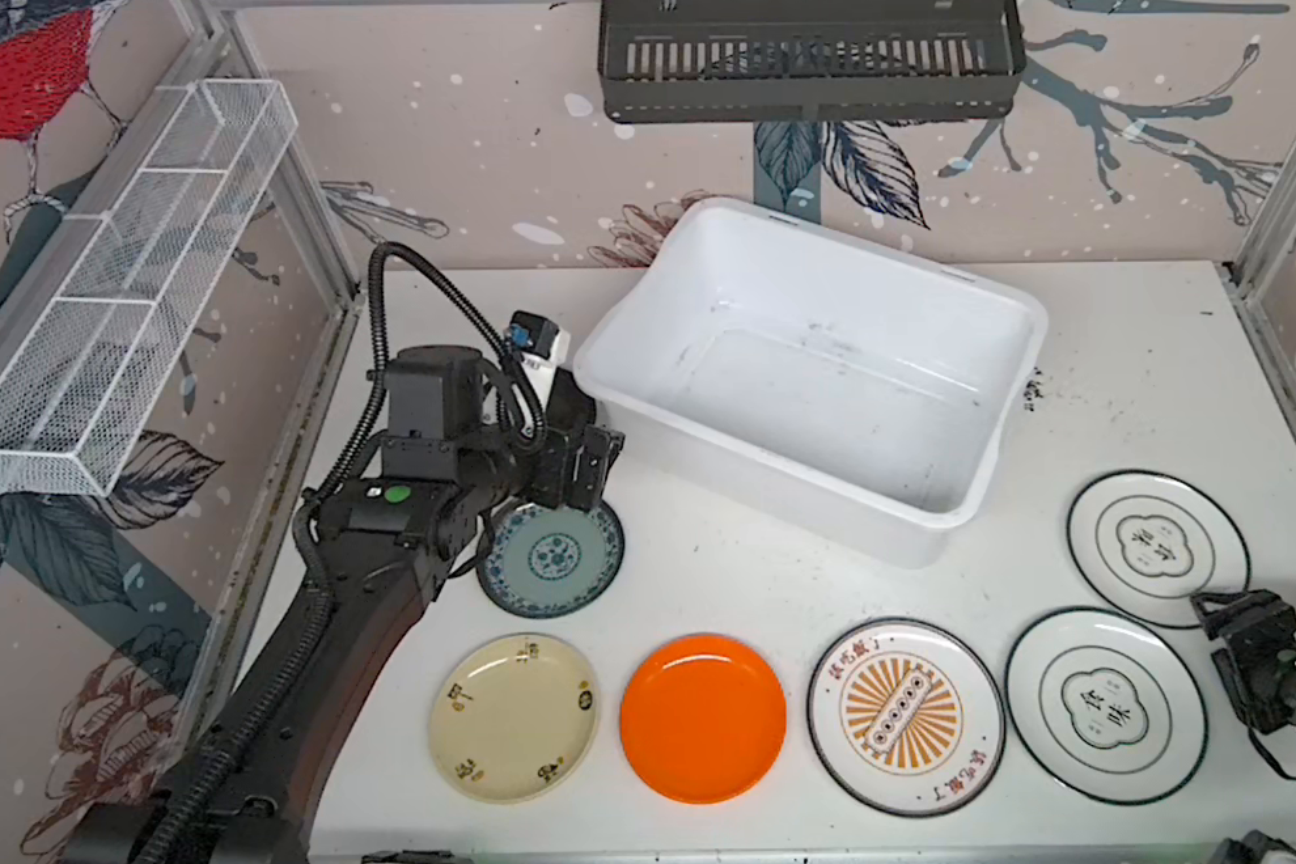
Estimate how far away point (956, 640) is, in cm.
90.3
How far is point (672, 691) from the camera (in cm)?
88.1
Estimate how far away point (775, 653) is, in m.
0.913
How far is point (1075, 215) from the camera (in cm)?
122.1
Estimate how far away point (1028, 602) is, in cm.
94.0
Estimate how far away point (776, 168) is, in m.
1.161
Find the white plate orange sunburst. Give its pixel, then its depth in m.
(905, 712), 0.869 m
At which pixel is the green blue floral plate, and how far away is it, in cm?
(536, 562), 97.5 cm
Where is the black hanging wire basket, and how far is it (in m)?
(769, 51), 1.071 m
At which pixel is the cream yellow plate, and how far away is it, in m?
(516, 710), 0.876 m
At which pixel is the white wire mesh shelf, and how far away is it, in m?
(156, 219), 0.854 m
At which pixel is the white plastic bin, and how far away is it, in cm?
(848, 384), 112.8 cm
